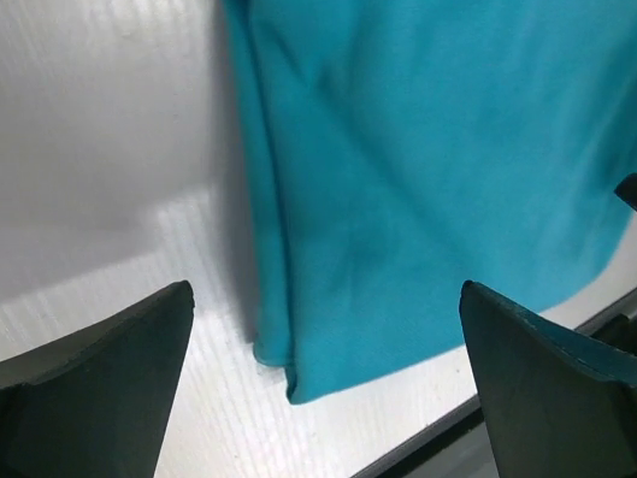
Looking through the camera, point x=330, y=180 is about 18 cm away.
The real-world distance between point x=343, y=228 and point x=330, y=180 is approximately 2 cm.
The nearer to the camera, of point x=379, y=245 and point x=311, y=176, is point x=311, y=176.
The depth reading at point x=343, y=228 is 19 cm.
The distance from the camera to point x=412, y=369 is 28 cm.
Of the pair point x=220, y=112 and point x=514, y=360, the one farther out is point x=220, y=112.
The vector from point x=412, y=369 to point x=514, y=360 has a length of 19 cm.
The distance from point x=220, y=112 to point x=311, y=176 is 4 cm.
